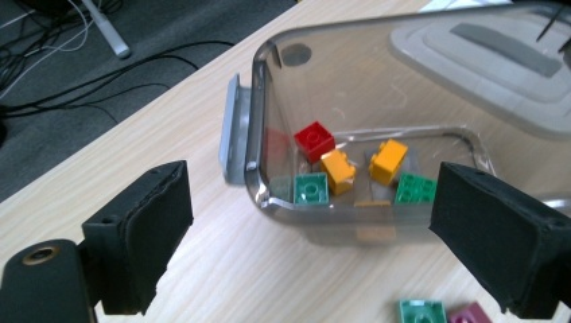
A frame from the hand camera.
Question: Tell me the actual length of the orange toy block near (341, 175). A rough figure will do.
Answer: Estimated 4cm.

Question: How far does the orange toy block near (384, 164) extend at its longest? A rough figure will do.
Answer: Estimated 4cm.

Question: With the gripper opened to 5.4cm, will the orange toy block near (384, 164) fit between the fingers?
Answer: Yes.

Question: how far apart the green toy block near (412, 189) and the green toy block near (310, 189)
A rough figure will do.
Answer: About 9cm apart.

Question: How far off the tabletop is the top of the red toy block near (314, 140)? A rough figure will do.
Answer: Its top is 3cm up.

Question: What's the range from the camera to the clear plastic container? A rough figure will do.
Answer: 28cm or so.

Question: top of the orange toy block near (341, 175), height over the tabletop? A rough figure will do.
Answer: Its top is 3cm up.

